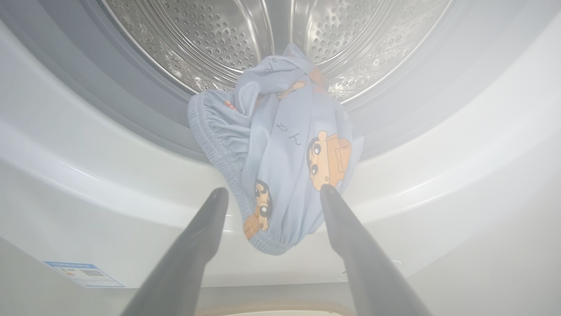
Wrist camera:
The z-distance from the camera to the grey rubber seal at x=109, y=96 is thirteen centimetres.
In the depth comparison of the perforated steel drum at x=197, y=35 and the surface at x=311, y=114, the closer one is the surface at x=311, y=114.
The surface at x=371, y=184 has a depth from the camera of twenty-two centimetres.
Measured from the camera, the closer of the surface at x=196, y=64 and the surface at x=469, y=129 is the surface at x=469, y=129.
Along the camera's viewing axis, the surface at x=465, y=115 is seventeen centimetres out.
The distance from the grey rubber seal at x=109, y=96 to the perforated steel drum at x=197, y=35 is thirty-seven centimetres.
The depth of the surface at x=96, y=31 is fourteen centimetres.
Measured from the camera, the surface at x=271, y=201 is fifteen centimetres away.
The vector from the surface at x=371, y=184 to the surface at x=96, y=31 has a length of twenty-six centimetres.
